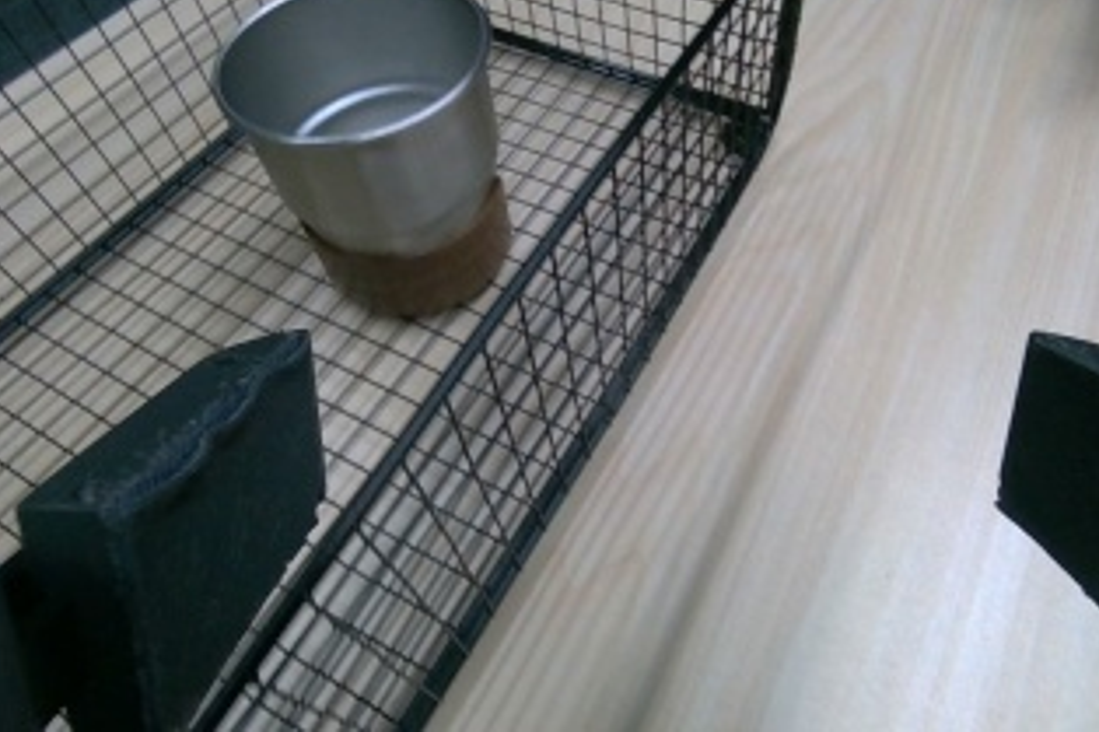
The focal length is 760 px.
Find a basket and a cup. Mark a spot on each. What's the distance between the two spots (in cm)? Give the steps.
Basket: pixel (82, 246), depth ≈ 30.1 cm
Cup: pixel (351, 71), depth ≈ 25.9 cm
Gap in the image plane ≈ 13.4 cm
Depth gap = 30.1 - 25.9 = 4.2 cm
Total distance = √(gap in the image plane² + depth gap²) = √(13.4² + 4.2²) = 14.0 cm
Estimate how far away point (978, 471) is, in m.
0.235
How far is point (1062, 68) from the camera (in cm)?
34.3
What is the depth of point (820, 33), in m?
0.366
